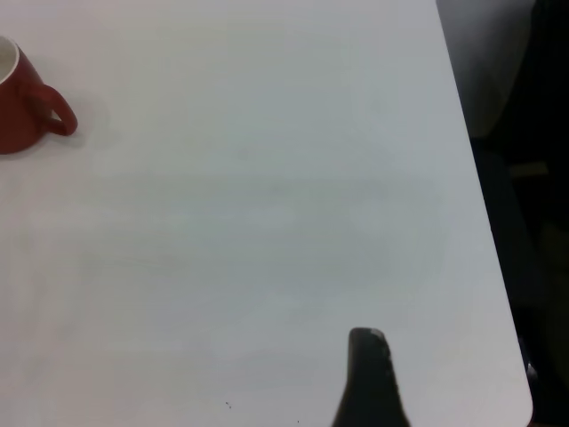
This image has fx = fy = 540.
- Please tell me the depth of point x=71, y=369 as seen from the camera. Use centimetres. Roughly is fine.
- 44 cm
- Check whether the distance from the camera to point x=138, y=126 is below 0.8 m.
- Yes
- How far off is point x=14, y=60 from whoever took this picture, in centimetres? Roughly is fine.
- 50 cm
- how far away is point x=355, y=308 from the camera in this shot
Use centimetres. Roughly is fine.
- 47 cm
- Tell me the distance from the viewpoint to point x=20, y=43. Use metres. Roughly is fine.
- 0.61 m
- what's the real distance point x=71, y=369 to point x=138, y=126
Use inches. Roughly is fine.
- 10 in
